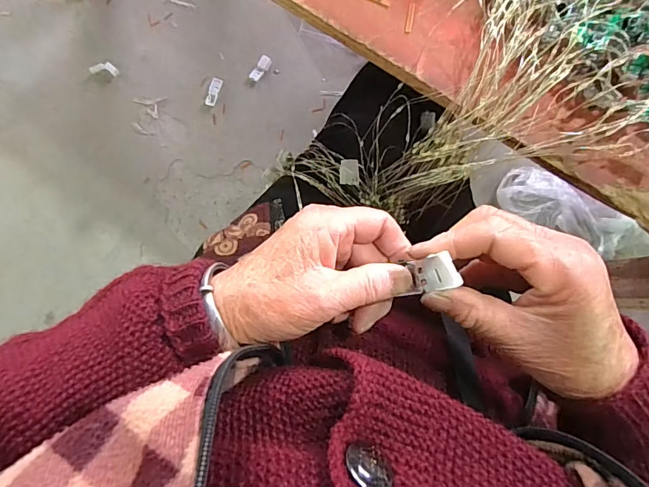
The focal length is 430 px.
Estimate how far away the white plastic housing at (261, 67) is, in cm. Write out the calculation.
Edges: (269, 57), (252, 82)
Physical span ≈ 6.1 cm
Span in pixels = sqrt((269 - 252)^2 + (82 - 57)^2) = 30 px
Distance = focal length * physical span / span in pixels = 430 * 6.1 / 30 = 87.4 cm
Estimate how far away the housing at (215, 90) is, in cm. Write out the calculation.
Edges: (218, 78), (208, 107)
Physical span ≈ 6.0 cm
Span in pixels = sqrt((218 - 208)^2 + (107 - 78)^2) = 31 px
Distance = focal length * physical span / span in pixels = 430 * 6.0 / 31 = 83.2 cm
